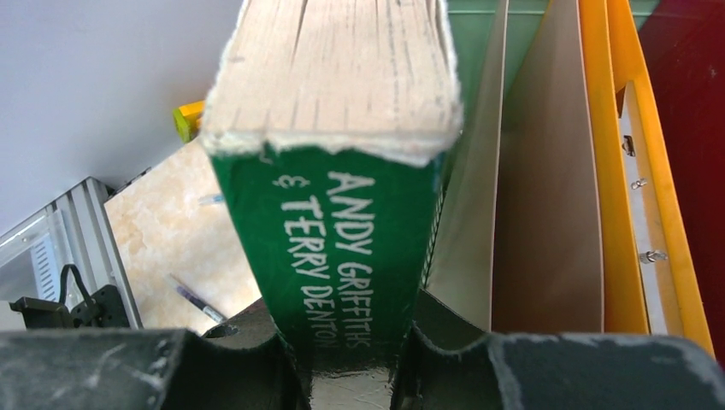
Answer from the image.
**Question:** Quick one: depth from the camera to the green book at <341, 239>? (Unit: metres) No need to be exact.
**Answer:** approx. 0.06 m

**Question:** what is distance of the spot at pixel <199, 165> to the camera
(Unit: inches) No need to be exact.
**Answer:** approx. 23 in

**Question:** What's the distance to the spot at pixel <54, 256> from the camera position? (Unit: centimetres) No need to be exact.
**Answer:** approx. 57 cm

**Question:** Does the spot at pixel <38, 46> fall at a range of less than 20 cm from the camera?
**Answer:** nope

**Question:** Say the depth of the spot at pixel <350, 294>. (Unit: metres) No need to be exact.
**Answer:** approx. 0.07 m

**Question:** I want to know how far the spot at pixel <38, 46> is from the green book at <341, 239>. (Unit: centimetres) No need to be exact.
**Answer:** approx. 59 cm

